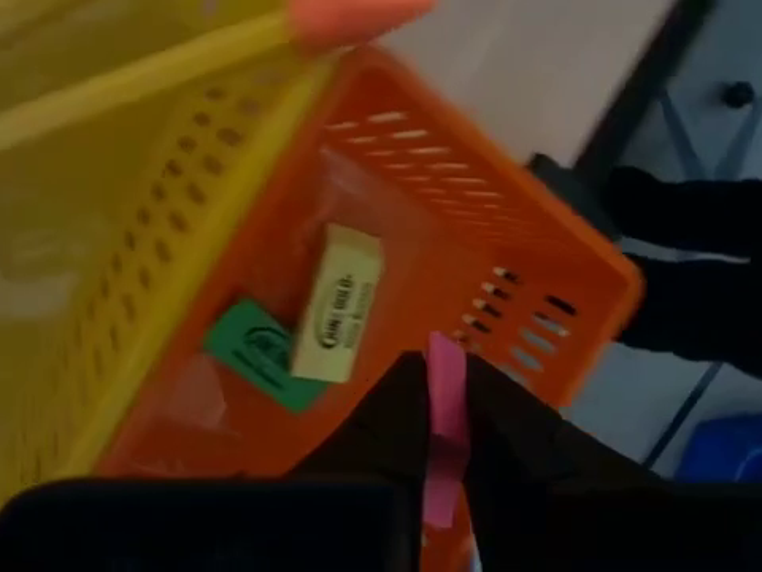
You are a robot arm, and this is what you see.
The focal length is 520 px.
What is the longest measurement of the yellow eraser @ column 332, row 328? Use inches. Tell me briefly. Answer: It's 2.0 in long.
Taking depth into account, what's the distance between the orange bin @ column 505, row 277 and the yellow eraser @ column 332, row 328? Use inches. Tell me briefly. Answer: About 2.7 in.
